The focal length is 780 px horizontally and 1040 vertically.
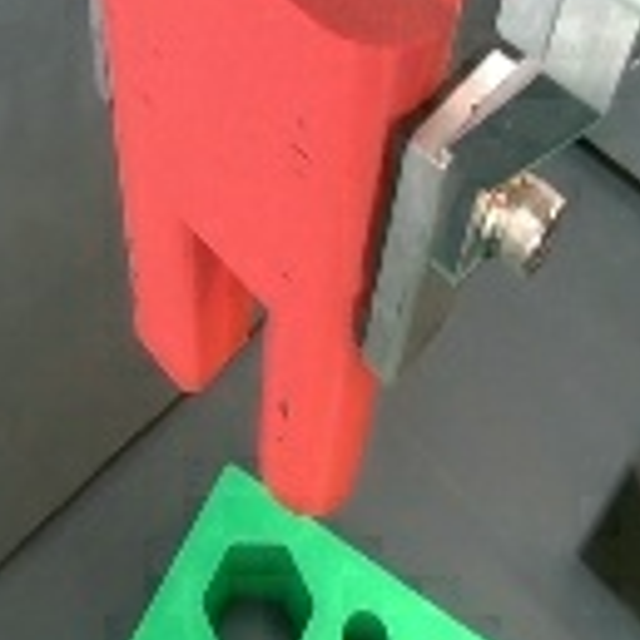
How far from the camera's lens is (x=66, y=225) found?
430 mm

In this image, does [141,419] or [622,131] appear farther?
[622,131]

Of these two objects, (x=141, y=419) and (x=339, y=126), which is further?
(x=141, y=419)

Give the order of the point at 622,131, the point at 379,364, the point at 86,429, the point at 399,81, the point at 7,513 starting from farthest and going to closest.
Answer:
the point at 622,131, the point at 86,429, the point at 7,513, the point at 379,364, the point at 399,81

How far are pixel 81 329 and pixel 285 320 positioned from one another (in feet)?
1.046

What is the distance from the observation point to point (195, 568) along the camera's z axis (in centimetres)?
37.6

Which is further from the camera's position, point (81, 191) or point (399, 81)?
point (81, 191)

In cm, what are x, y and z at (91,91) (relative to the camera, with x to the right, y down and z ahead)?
(-13.1, -9.9, 43.7)

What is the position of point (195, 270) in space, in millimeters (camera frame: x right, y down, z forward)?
(-27, -8, 166)

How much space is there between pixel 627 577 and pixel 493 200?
37.2 centimetres

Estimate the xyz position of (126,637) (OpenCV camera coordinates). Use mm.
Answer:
(-104, 128, 406)

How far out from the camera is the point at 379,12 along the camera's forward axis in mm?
108

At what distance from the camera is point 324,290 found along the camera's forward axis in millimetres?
133

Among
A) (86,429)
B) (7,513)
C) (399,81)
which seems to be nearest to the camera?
(399,81)

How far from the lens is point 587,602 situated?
445 mm

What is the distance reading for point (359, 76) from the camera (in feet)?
0.349

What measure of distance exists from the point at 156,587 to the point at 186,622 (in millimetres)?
66

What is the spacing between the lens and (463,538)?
45.6 centimetres

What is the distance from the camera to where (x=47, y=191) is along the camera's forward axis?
1.385ft

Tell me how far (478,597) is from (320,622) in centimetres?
11.1

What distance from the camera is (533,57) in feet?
0.336

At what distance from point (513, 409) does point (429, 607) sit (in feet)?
0.506

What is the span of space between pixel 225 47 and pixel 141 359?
35.5cm
